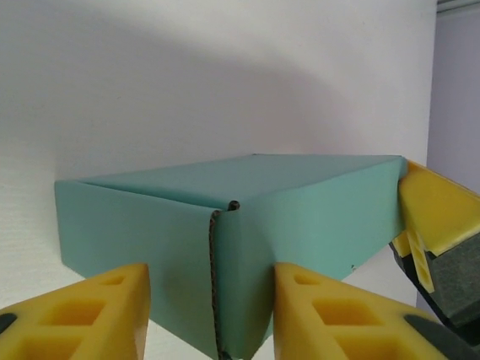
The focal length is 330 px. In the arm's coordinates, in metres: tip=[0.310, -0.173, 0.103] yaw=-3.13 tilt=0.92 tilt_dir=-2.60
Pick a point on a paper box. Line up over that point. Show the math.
Paper box: at (312, 208)
Spot straight below the gripper: (214, 280)
Offset right in the image ≈ 0.032 m
Offset up in the image ≈ 0.018 m
Image right, in the arm's axes = (cos(yaw), sin(yaw)) = (cos(-3.13), sin(-3.13)) = (-1.000, -0.012)
Image up, in the arm's axes = (-sin(yaw), cos(yaw)) = (0.012, -1.000)
Move = offset right · image right + offset up · image up = 0.032 · (-1.000, -0.012) + 0.018 · (0.012, -1.000) = (-0.032, -0.018) m
New position = tip + move = (0.310, -0.173) + (-0.032, -0.018) = (0.278, -0.191) m
Distance to move = √((-0.032)² + (-0.018)²) = 0.037 m
Lined up before the move (within 0.02 m)? 0.037 ≥ 0.02, so no
